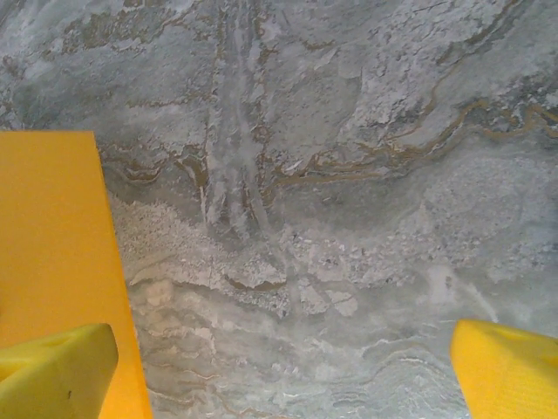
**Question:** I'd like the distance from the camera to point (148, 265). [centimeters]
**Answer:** Seen from the camera, point (148, 265) lies at a depth of 23.1 cm.

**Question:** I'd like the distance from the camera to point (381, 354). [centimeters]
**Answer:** Seen from the camera, point (381, 354) lies at a depth of 16.4 cm.

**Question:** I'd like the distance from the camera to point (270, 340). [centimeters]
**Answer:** Seen from the camera, point (270, 340) lies at a depth of 19.0 cm.

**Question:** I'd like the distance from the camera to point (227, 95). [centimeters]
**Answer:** Seen from the camera, point (227, 95) lies at a depth of 20.7 cm.

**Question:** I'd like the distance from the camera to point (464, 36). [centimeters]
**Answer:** Seen from the camera, point (464, 36) lies at a depth of 15.2 cm.

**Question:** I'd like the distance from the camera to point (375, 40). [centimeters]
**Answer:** Seen from the camera, point (375, 40) lies at a depth of 16.9 cm.

